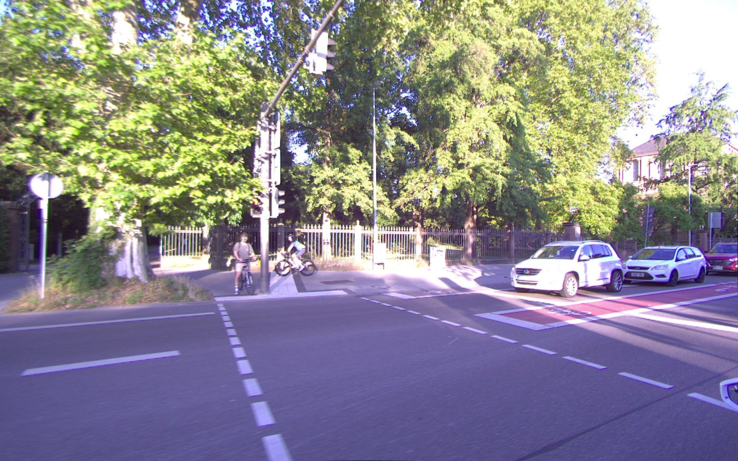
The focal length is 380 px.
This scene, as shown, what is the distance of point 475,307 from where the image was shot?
8735 mm

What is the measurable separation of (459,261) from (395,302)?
41.8 ft

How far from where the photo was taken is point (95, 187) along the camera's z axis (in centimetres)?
1005

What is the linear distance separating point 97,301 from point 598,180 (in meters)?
31.4

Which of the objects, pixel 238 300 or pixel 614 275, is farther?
pixel 614 275

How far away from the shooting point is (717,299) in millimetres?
10032

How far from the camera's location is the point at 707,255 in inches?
759

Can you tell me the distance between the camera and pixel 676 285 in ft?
43.2

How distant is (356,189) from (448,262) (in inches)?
250

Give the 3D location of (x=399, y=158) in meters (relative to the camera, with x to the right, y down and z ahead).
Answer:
(2.53, -6.45, 34.08)

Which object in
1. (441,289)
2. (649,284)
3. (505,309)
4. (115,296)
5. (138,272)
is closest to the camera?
(505,309)

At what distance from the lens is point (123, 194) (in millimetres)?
8631

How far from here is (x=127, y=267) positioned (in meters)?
10.3

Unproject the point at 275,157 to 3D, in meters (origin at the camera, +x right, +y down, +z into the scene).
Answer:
(-2.94, -2.24, 11.59)

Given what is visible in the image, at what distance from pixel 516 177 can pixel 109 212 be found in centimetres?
2020

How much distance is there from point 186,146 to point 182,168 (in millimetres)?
777

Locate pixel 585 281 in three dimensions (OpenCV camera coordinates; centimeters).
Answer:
(659, 142, 1166)

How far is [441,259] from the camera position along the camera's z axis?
20.1 metres

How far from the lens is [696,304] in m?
9.07

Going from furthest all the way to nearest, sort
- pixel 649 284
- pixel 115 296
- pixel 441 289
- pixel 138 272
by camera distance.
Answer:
pixel 649 284, pixel 441 289, pixel 138 272, pixel 115 296

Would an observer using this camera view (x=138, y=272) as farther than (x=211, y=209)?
No

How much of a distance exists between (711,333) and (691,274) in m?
12.4

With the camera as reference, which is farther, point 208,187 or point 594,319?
point 208,187
